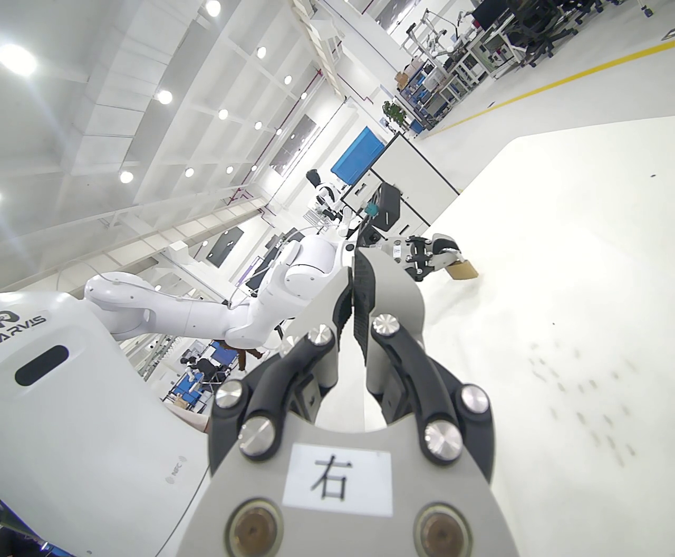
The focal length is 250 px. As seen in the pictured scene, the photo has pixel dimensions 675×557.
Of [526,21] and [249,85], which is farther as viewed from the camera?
[249,85]

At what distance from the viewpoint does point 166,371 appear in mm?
4580

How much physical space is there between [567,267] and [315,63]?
695.5cm

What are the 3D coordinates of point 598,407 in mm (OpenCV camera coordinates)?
(193, 110, 172)

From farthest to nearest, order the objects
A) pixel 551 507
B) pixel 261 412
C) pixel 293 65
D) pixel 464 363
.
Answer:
pixel 293 65 → pixel 464 363 → pixel 551 507 → pixel 261 412

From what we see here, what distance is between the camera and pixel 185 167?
181.61 inches

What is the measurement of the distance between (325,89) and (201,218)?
4.161 meters

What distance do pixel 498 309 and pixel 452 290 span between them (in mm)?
111

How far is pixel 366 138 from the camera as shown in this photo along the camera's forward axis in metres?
2.154

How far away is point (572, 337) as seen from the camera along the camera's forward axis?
0.723ft

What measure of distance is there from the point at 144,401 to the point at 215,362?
193.85 inches

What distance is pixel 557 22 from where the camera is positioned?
3.018 metres

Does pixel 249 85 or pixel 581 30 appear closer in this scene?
pixel 581 30

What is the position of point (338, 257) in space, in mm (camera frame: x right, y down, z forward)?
(-1, -10, 417)

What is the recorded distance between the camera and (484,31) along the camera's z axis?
373.0 cm

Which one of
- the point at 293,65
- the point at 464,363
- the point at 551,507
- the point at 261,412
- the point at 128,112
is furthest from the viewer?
the point at 293,65

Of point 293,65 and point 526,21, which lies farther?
point 293,65

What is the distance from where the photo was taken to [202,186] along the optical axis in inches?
212.61

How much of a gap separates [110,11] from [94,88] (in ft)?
2.709

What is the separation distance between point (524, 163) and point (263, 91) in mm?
5785

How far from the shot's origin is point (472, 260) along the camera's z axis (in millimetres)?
430

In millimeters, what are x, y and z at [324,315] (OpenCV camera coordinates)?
(-6, 19, 94)

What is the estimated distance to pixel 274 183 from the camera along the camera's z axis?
6.246 m
